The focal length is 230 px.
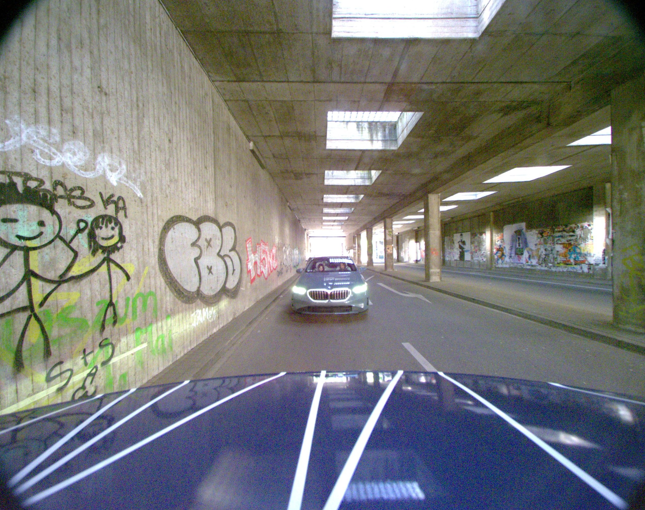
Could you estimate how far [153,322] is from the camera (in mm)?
2851

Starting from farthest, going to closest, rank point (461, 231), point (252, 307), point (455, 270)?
1. point (461, 231)
2. point (455, 270)
3. point (252, 307)

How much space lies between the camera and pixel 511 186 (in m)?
11.4

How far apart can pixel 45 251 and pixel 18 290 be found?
1.03 feet

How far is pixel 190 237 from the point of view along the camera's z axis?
3.74m

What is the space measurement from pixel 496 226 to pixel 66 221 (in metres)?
21.8

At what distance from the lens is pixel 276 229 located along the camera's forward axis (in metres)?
10.9

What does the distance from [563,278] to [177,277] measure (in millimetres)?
17424

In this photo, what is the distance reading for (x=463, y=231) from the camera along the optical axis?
70.3 ft

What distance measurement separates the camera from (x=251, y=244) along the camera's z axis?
6.88m

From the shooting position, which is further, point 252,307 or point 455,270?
point 455,270

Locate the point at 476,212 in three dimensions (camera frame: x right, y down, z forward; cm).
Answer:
(1299, -356, 1922)

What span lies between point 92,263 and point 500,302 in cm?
864

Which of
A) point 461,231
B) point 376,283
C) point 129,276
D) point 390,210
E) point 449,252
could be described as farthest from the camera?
point 449,252

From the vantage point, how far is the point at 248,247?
6623 millimetres

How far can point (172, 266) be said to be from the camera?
10.7ft

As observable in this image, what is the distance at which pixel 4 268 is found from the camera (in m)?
1.55

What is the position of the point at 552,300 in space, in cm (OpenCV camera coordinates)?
(730, 145, 717)

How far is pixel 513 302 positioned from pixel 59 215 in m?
9.20

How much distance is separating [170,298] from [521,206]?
64.5 ft

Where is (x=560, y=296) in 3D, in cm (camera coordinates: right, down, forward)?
(832, 144, 791)

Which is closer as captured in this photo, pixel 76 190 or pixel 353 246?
pixel 76 190

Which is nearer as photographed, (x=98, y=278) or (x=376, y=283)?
(x=98, y=278)
